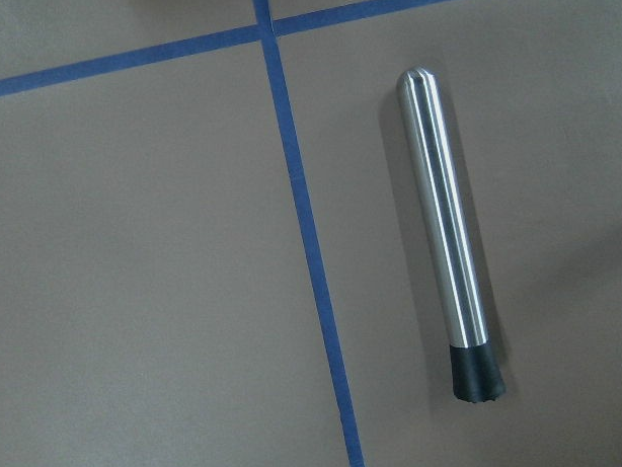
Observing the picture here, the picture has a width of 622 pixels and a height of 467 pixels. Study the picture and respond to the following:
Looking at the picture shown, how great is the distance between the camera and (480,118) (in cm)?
29.8

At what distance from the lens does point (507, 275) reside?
1.007 feet

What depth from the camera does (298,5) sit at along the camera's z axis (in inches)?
11.45

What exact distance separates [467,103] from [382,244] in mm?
103

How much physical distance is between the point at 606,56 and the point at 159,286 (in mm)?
319

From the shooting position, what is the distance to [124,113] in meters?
0.297

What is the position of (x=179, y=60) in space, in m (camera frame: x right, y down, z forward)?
(-0.081, -0.108, 0.294)

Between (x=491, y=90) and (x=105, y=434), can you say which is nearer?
(x=491, y=90)

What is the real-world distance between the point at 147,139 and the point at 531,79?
0.244 m

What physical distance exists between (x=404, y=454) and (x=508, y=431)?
0.235 ft

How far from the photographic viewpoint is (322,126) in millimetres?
298

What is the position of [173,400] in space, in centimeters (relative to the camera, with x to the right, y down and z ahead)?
(-9.2, 11.2, 31.4)

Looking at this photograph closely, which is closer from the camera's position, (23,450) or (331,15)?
(331,15)

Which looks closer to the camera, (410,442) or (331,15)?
(331,15)

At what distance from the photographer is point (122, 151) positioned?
0.981ft

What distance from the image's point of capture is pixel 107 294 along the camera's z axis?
1.009 ft

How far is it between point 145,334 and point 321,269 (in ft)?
0.405

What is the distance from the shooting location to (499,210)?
0.303 meters

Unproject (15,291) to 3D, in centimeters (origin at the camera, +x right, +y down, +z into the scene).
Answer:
(-19.2, 3.8, 30.7)

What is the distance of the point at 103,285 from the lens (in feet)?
1.007

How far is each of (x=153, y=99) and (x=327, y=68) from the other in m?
0.111
